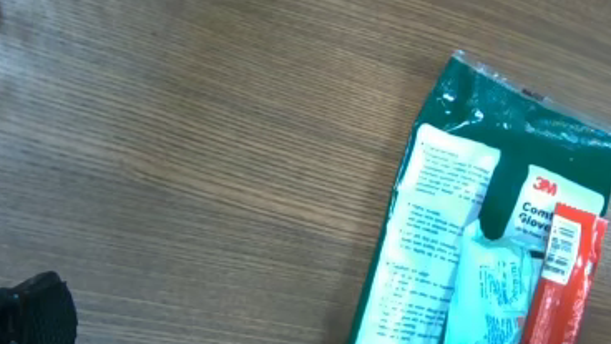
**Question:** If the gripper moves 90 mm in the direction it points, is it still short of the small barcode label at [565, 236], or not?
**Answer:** yep

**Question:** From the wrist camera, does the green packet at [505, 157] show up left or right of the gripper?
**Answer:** right

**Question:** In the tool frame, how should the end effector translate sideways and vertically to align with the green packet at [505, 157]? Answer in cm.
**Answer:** right: 7.3 cm and down: 9.0 cm

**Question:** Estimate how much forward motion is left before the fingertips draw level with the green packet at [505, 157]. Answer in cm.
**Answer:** 20.1 cm

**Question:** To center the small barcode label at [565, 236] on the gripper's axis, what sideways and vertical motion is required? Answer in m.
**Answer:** right: 0.110 m and down: 0.135 m

